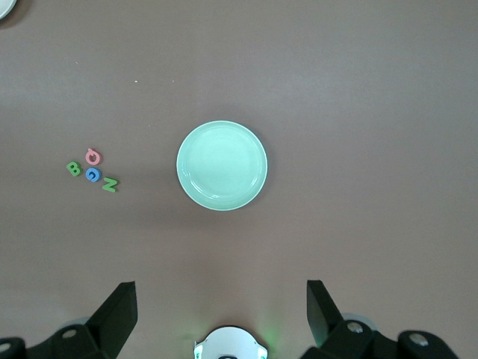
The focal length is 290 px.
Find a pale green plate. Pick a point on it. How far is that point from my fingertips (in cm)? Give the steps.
Where the fingertips would meet: at (221, 286), depth ≈ 16.4 cm
Pale green plate: at (221, 164), depth ≈ 65.0 cm
Ahead = object depth - fingertip depth = 65.0 - 16.4 = 48.6 cm
Right of the fingertips ≈ -3.2 cm
Down from the fingertips ≈ -9.5 cm
Total distance = sqrt(ahead^2 + right^2 + down^2) = sqrt(48.6^2 + (-3.2)^2 + (-9.5)^2) = 49.6 cm
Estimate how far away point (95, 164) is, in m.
0.66
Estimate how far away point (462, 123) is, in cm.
61.9
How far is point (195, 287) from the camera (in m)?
0.72
